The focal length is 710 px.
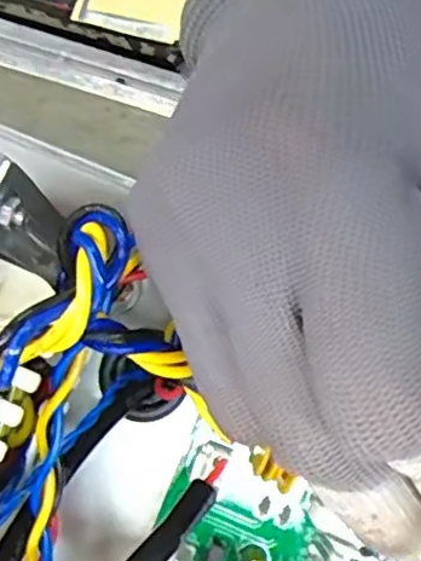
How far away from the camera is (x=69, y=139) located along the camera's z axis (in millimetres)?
575

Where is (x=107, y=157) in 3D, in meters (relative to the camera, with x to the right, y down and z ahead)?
(-0.083, -0.101, 0.570)

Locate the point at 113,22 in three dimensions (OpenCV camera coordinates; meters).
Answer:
(-0.078, -0.207, 0.549)

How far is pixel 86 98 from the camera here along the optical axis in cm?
57.5

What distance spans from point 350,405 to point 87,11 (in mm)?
511

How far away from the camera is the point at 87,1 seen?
0.554 metres

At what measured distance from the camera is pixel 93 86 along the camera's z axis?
575 mm

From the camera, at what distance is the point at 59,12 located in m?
0.574

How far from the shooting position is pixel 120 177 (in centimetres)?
25.5

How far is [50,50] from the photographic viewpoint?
1.902ft

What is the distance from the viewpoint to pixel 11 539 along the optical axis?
0.621 ft

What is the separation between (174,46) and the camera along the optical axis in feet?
1.833

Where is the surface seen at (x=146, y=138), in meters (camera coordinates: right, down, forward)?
(-0.051, -0.117, 0.567)
